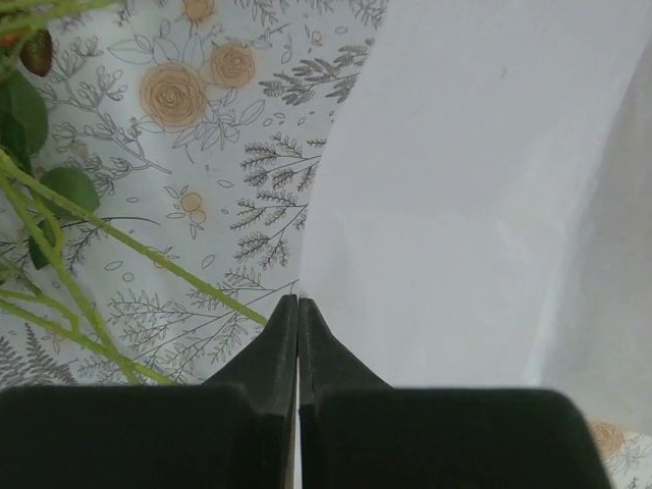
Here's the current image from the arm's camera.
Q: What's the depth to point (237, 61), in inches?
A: 11 inches.
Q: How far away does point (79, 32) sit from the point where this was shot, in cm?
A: Approximately 25 centimetres.
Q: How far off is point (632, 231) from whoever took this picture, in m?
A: I'd estimate 0.31 metres.
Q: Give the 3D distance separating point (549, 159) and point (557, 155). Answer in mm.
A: Roughly 8 millimetres in a straight line.
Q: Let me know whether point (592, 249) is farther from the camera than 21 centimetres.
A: yes
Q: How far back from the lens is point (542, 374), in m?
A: Estimated at 0.32 metres.
